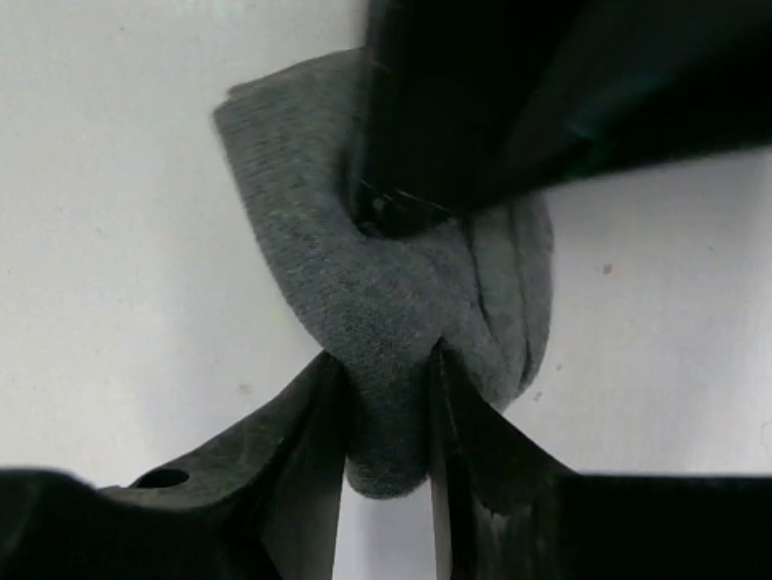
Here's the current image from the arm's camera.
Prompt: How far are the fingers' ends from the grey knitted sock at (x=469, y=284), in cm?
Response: ~2.6 centimetres

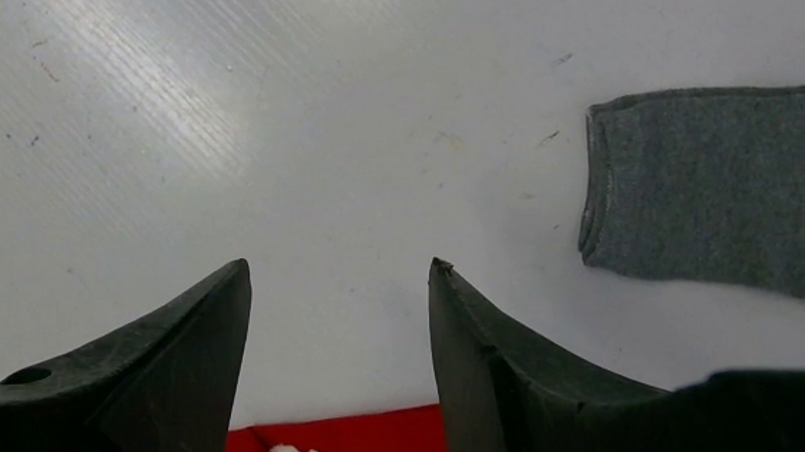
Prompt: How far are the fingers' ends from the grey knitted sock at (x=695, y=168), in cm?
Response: ~19.0 centimetres

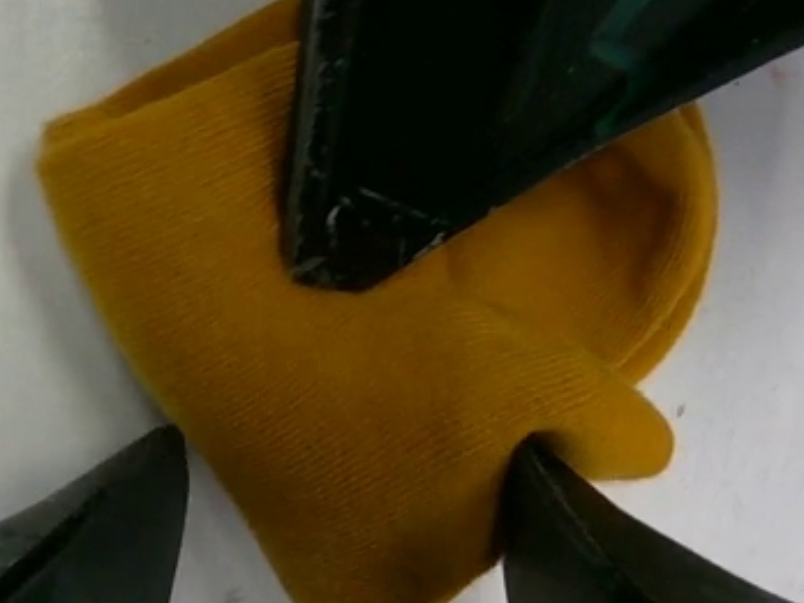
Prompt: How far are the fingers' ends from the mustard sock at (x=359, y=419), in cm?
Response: ~1.9 centimetres

